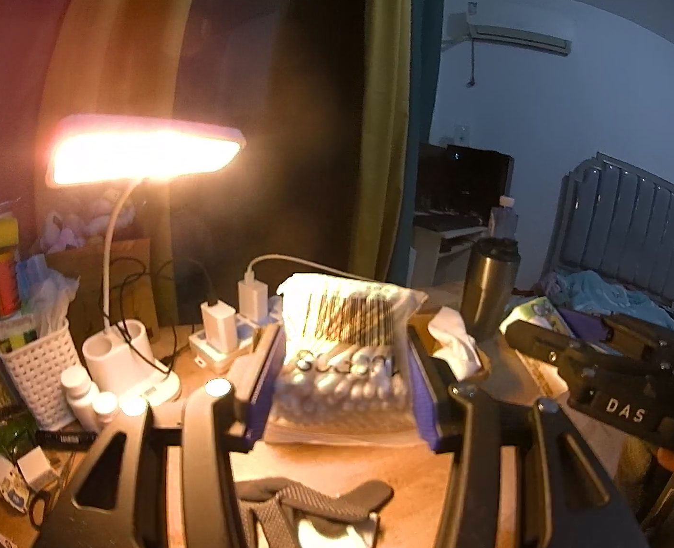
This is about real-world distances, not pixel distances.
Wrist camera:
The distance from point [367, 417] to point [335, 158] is 0.986 metres.
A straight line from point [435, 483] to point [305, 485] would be 0.126 metres long.
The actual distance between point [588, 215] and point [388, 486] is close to 2.134 metres.
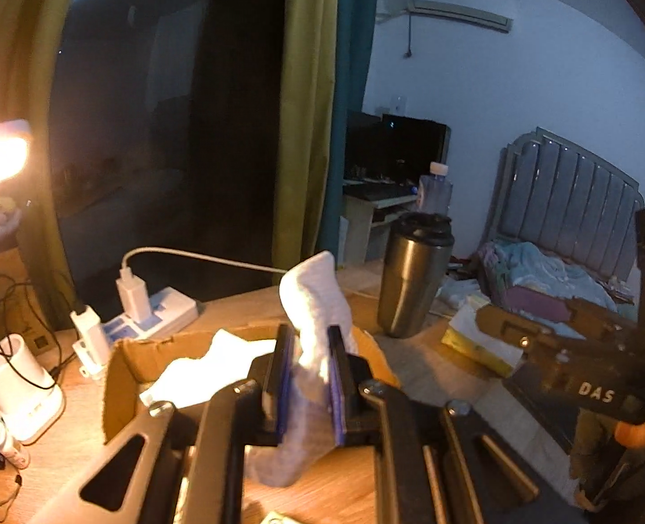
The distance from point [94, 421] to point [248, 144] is 0.849 metres.
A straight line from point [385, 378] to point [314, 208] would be 0.774 metres long.
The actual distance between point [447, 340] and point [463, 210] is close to 1.753 metres.
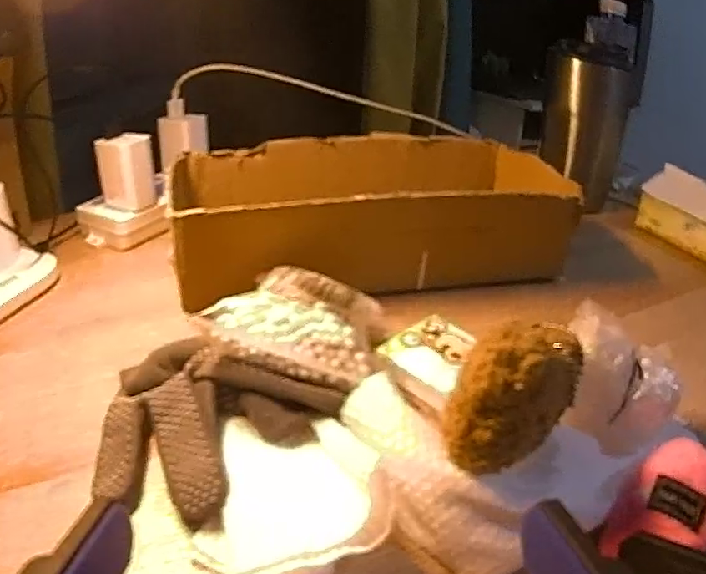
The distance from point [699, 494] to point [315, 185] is 0.328 metres.
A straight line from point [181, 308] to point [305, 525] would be 0.184 metres long.
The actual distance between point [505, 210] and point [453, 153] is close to 0.126 metres.
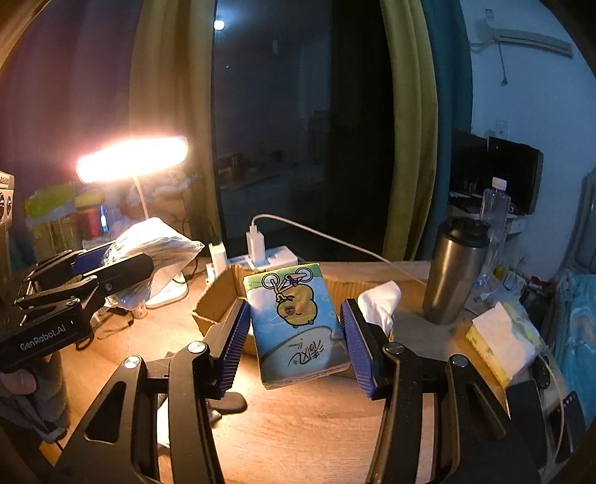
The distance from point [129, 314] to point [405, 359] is 0.461 metres.
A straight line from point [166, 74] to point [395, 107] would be 0.760 metres long.
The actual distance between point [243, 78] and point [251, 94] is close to 0.069 metres.
